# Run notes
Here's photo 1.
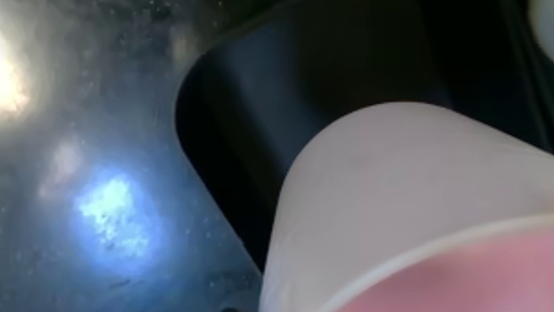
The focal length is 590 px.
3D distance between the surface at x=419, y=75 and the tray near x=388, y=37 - 17 millimeters.
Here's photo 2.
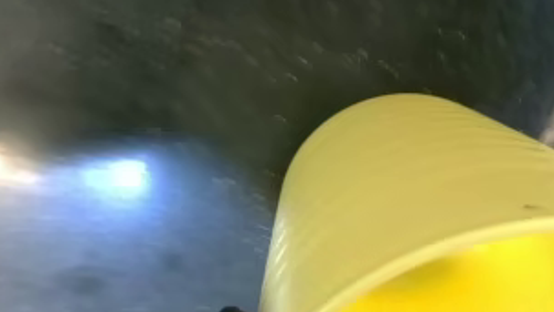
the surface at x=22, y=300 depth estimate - 144 millimeters.
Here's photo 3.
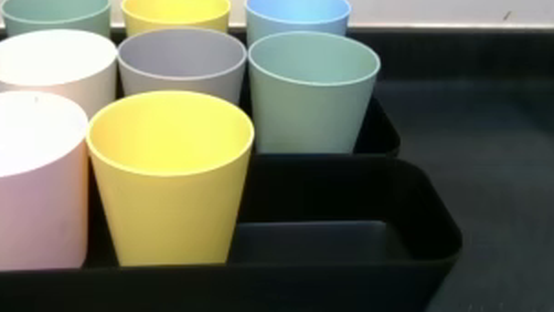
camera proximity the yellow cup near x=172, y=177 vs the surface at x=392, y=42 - The yellow cup near x=172, y=177.
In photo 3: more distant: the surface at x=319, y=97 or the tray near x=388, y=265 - The surface at x=319, y=97.
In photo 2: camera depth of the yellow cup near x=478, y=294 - 149 millimeters.
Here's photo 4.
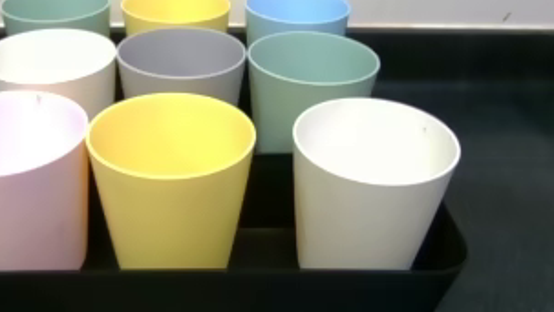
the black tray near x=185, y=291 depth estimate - 267 millimeters.
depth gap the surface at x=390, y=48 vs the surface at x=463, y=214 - 117 millimeters.
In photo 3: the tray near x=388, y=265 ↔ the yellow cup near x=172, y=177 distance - 105 millimeters.
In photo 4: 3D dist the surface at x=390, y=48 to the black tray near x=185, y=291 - 308 millimeters.
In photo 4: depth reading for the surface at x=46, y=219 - 252 millimeters.
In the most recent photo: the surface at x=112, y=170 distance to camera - 240 millimeters.
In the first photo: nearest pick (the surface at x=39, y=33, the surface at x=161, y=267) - The surface at x=39, y=33.
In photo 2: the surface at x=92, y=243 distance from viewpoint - 145 millimeters.
